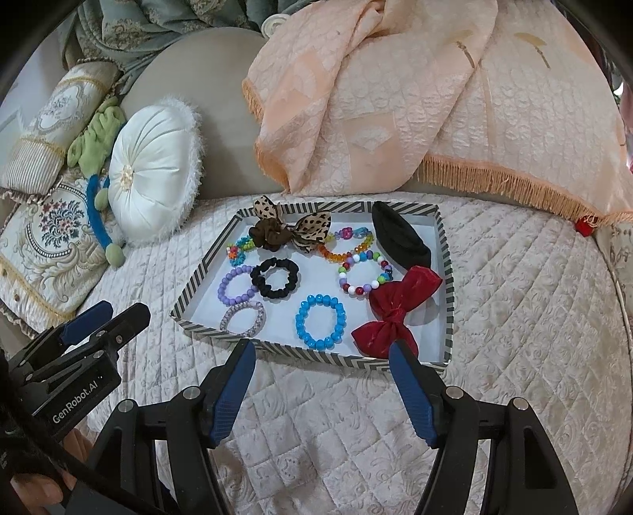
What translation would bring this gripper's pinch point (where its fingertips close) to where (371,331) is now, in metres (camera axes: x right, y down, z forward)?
(0.050, 0.011, 0.097)

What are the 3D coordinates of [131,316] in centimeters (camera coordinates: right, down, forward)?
(-12.4, 2.3, 12.7)

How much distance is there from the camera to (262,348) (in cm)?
24.8

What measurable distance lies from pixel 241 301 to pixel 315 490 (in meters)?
0.237

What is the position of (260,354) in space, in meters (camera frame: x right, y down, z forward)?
(-0.063, 0.080, 0.256)

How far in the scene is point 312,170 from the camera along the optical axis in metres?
0.427

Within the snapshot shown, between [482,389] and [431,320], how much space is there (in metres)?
0.092

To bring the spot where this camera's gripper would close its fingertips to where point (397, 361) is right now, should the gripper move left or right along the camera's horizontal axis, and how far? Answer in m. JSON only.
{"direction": "right", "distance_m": 0.035}

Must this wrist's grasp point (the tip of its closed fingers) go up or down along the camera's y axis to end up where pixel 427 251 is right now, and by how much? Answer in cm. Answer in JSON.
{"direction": "up", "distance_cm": 6.8}

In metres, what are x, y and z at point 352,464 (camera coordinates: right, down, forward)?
(0.029, 0.155, 0.165)

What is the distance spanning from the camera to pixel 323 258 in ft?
1.074

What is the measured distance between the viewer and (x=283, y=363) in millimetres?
245

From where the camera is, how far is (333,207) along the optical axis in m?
0.355

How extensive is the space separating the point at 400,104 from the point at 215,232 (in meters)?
0.413

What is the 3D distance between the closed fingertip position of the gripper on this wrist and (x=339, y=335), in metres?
0.120

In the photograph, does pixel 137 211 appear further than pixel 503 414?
Yes

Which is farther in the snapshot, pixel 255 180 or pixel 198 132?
pixel 255 180

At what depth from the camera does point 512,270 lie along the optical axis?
244 millimetres

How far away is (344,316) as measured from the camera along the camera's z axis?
0.849ft

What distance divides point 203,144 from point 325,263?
16.06 inches

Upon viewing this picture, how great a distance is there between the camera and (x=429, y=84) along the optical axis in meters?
0.242

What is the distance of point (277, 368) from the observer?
0.796 ft

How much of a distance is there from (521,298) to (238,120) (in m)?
0.602

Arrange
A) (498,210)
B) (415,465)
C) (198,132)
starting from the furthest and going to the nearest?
(198,132)
(498,210)
(415,465)

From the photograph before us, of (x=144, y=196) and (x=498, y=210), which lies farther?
(x=144, y=196)

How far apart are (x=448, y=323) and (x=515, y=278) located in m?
0.141

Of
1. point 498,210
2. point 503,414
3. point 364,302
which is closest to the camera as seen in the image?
point 503,414
